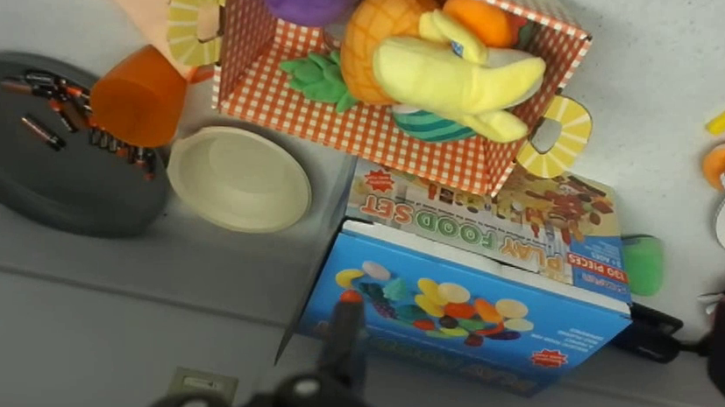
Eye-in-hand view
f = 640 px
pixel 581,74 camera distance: 59.4 cm
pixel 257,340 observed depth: 77.3 cm
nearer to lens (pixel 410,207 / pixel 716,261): pixel 410,207
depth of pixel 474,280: 55.0 cm
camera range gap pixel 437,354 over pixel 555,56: 15.7 cm
